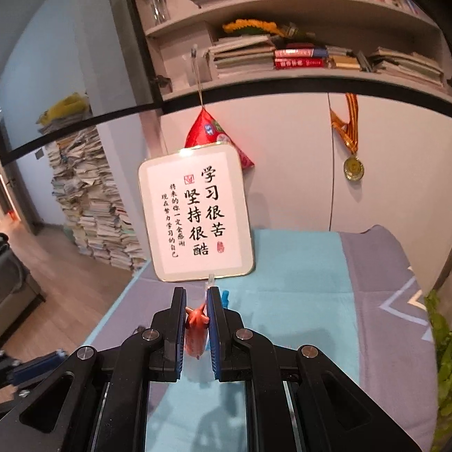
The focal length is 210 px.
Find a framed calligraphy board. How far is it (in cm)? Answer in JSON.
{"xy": [192, 190], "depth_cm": 37.7}
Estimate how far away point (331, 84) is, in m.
0.354
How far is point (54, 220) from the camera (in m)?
2.381
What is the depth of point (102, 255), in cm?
144.4
